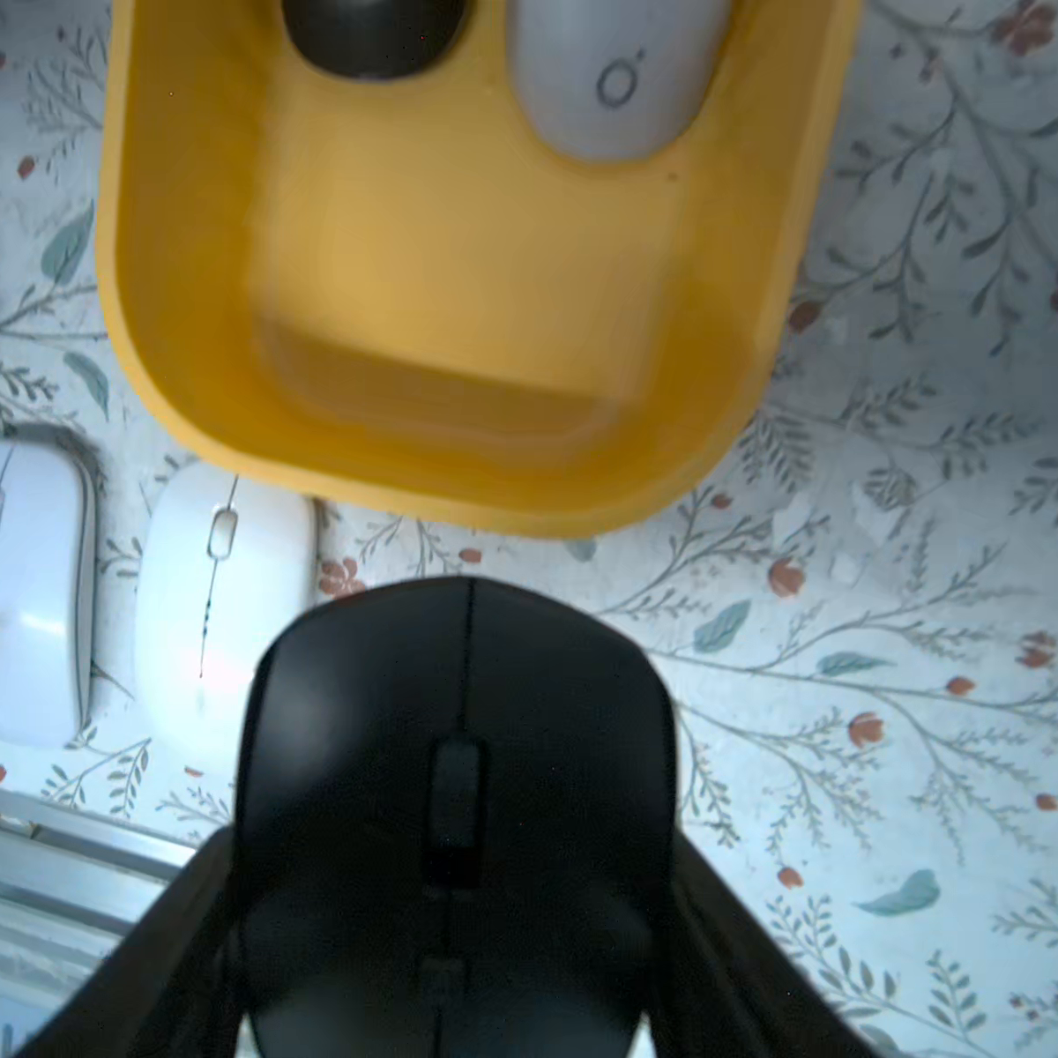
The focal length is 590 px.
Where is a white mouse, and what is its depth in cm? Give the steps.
Position in the image: (11, 545)
Endpoints: (7, 741), (13, 441)
Span in the image = √((13 - 7)² + (741 - 441)²) = 300 px
Physical span ≈ 10.7 cm
Distance = focal length · physical span / span in the image = 590 · 10.7 / 300 = 21.0 cm
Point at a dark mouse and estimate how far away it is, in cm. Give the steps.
Position in the image: (457, 773)
Endpoints: (236, 818), (674, 818)
Span in the image = 674 - 236 = 438 px
Physical span ≈ 5.5 cm
Distance = focal length · physical span / span in the image = 590 · 5.5 / 438 = 7.4 cm
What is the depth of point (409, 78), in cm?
19.6
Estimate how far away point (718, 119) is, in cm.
18.4
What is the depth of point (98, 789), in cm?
24.6
